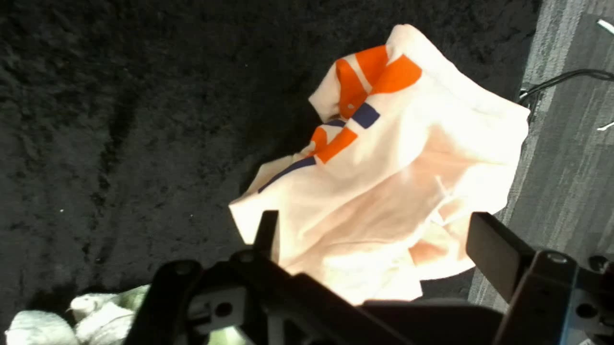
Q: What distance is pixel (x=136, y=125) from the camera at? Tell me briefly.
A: About 24.1 cm.
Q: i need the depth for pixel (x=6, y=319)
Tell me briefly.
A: 27.1 cm from the camera.
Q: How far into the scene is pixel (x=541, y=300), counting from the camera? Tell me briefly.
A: Around 8.8 cm.
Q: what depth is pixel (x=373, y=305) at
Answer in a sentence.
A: Its depth is about 9.7 cm.
